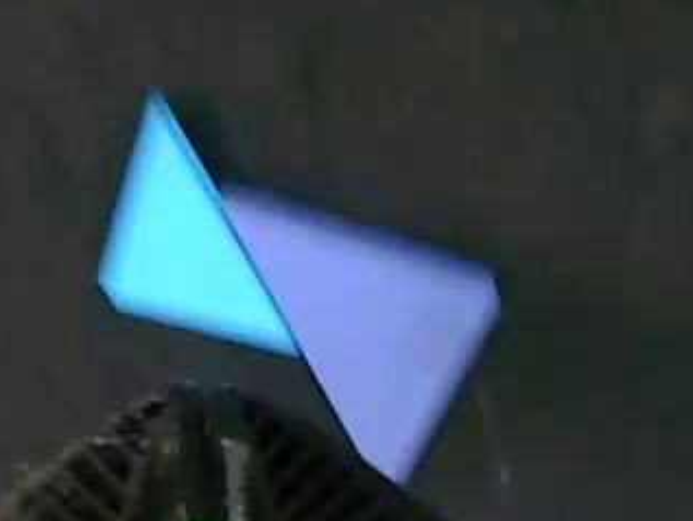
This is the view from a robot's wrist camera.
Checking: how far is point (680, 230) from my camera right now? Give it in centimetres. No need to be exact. Approximately 18 cm
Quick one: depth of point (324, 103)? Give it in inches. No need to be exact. Approximately 6 in
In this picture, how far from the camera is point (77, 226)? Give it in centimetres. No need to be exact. Approximately 17 cm
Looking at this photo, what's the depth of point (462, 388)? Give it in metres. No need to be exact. Approximately 0.19 m
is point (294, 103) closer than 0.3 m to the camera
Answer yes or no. Yes
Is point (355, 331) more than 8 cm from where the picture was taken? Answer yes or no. Yes
